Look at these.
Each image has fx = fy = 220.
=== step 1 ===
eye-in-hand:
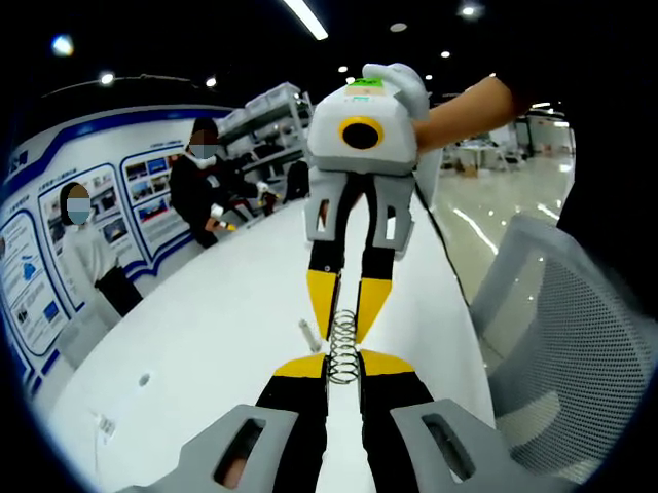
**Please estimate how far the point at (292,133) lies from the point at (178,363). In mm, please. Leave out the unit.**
2241

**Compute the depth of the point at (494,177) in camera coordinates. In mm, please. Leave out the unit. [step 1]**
3543

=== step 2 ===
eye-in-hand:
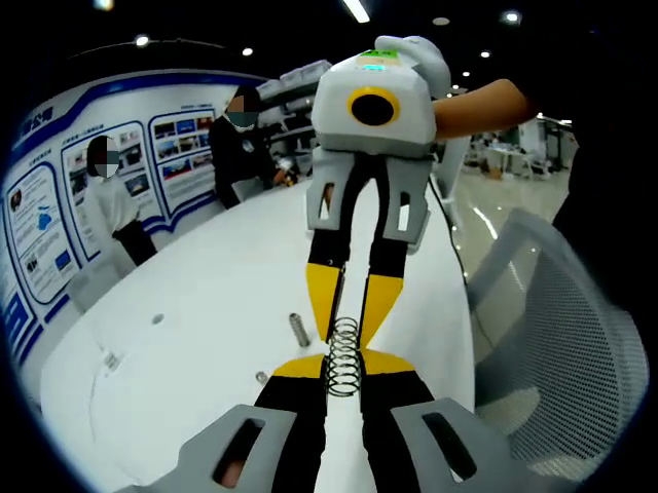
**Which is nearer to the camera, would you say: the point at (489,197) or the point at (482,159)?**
point at (489,197)

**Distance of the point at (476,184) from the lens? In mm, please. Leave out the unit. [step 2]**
3452

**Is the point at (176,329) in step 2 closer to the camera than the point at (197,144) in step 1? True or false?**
True

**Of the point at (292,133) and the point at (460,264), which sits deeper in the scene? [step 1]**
point at (292,133)

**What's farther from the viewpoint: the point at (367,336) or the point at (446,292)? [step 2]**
point at (446,292)

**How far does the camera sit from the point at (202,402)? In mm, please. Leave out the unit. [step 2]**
201

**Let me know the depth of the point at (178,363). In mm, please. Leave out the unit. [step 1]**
318

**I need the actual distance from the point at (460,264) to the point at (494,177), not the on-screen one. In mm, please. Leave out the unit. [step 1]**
3442

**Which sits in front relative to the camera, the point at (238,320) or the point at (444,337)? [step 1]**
point at (444,337)

